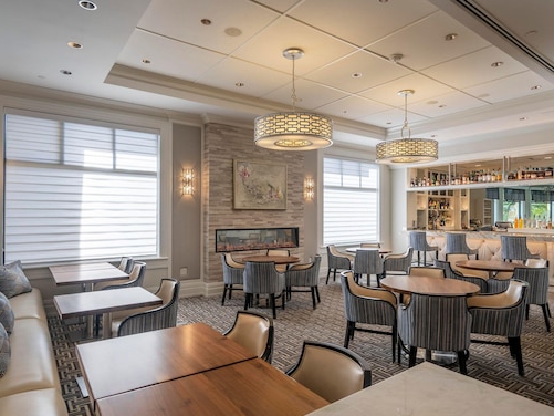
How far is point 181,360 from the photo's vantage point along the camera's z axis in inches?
77.6

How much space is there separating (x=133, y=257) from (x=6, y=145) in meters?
2.38

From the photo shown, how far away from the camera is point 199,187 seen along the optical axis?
22.5 ft

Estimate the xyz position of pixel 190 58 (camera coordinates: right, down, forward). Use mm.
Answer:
(-1078, -1880, 4706)

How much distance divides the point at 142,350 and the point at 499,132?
796 cm

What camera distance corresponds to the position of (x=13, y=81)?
16.7 ft

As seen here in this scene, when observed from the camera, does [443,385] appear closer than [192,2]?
Yes

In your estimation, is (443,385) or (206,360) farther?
(206,360)

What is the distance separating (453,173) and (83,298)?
26.6 feet

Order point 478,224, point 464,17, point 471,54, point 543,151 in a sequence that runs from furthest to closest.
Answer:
point 478,224, point 543,151, point 471,54, point 464,17

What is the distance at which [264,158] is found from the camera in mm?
7385

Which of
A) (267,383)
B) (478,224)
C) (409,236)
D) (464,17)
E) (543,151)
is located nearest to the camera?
(267,383)

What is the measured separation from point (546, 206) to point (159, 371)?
13.3 m

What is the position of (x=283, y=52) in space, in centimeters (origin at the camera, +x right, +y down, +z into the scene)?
(8, -185, 443)

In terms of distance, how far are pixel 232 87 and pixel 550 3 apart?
4.04m

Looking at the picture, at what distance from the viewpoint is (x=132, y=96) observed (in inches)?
222

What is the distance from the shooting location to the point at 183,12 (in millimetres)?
3640

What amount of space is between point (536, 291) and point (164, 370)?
4.60 meters

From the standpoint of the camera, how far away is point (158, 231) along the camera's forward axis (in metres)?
6.45

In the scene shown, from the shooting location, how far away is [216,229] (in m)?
6.75

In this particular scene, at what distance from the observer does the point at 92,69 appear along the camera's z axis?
14.9ft

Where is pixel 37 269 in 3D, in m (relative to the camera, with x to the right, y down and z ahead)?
(-3.40, 0.87, 5.37)

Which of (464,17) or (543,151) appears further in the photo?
(543,151)
